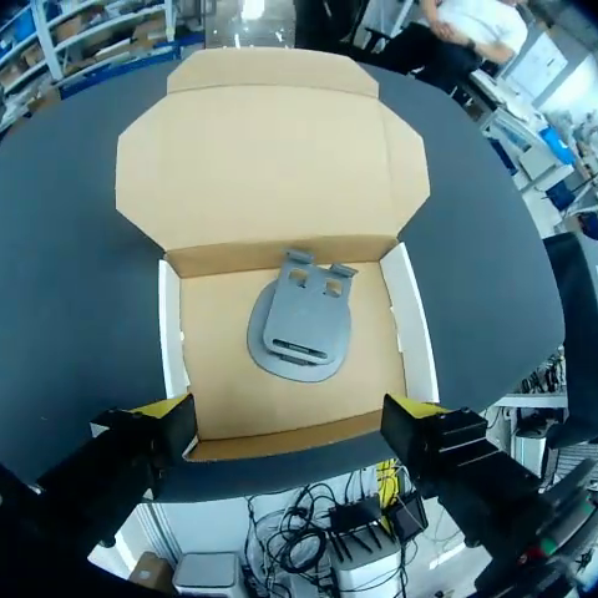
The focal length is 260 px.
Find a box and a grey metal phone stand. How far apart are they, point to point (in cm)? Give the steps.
Box: pixel (214, 373), depth ≈ 20.3 cm
Grey metal phone stand: pixel (302, 327), depth ≈ 20.6 cm
Gap in the image plane ≈ 8.0 cm
Depth gap = 20.6 - 20.3 = 0.3 cm
Total distance = √(gap in the image plane² + depth gap²) = √(8.0² + 0.3²) = 8.0 cm
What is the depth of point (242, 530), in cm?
68.8
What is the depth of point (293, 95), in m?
0.169
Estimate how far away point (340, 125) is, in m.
0.182
